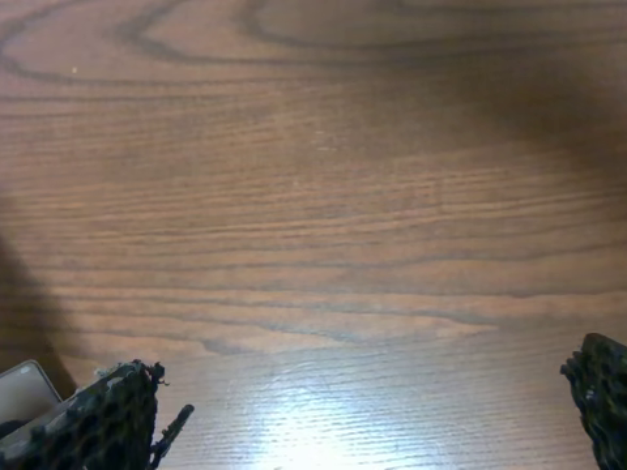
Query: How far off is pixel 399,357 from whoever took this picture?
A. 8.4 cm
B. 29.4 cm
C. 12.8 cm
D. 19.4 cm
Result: B. 29.4 cm
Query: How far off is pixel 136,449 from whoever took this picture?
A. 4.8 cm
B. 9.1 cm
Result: B. 9.1 cm
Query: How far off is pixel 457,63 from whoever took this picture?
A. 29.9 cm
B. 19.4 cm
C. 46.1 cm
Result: A. 29.9 cm
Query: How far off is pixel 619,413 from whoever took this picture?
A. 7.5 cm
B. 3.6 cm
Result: A. 7.5 cm
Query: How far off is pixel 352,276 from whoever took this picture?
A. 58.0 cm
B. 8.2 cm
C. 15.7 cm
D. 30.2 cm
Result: D. 30.2 cm
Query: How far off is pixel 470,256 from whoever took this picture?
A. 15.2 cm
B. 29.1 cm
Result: B. 29.1 cm
